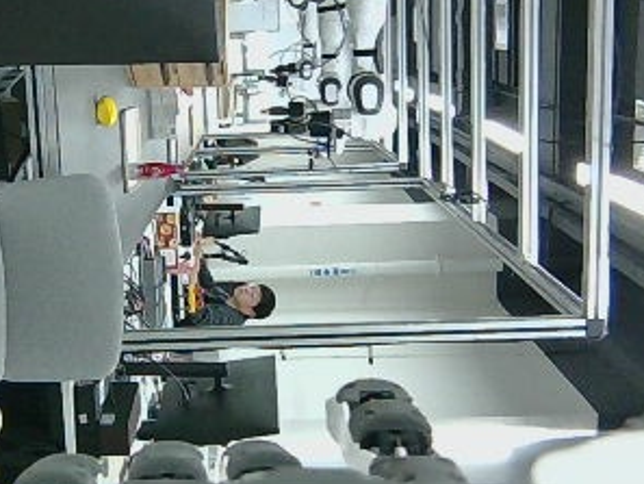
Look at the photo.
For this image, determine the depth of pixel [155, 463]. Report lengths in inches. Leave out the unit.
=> 5.7
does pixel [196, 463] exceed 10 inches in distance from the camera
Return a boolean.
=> false
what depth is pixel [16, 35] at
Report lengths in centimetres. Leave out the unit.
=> 72.5
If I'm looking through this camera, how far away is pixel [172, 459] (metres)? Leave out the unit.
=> 0.145
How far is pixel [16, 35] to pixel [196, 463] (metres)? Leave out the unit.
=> 0.646
